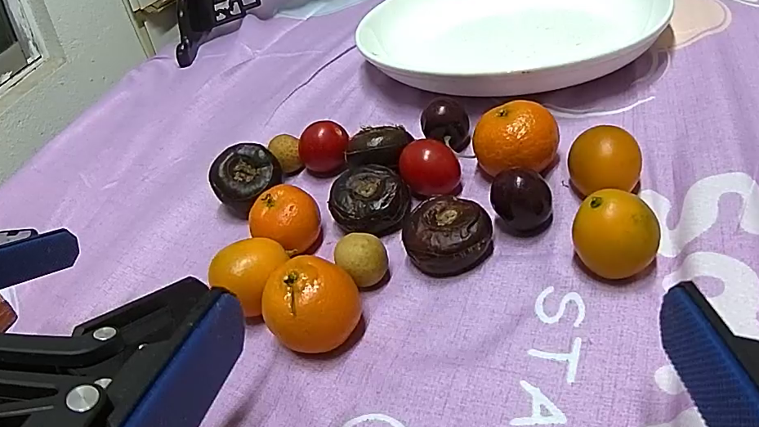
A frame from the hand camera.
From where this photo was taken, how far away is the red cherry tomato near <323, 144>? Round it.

~29 cm.

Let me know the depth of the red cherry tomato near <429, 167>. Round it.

~25 cm.

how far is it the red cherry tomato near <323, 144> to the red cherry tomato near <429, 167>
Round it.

~7 cm.

